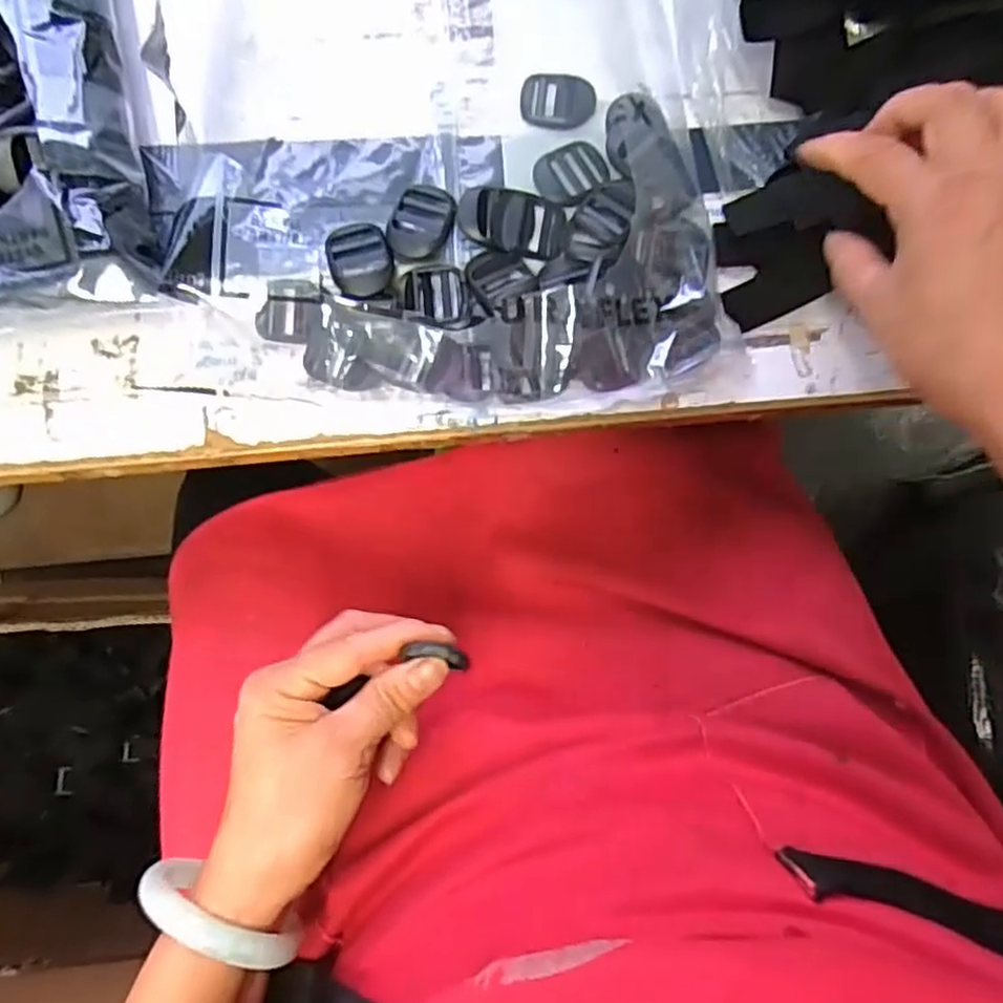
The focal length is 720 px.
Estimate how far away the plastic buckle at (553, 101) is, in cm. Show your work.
Edges: (519, 101), (596, 101)
Actual size ≈ 4.1 cm
Size in the image = 596 - 519 = 77 px
Distance = focal length × actual size / size in the image = 720 × 4.1 / 77 = 38.3 cm
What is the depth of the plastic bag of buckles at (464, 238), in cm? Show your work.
Edges: (164, 288), (704, 203)
Actual size ≈ 27.1 cm
Size in the image = √((704 - 164)² + (288 - 203)²) = 547 px
Distance = focal length × actual size / size in the image = 720 × 27.1 / 547 = 35.7 cm
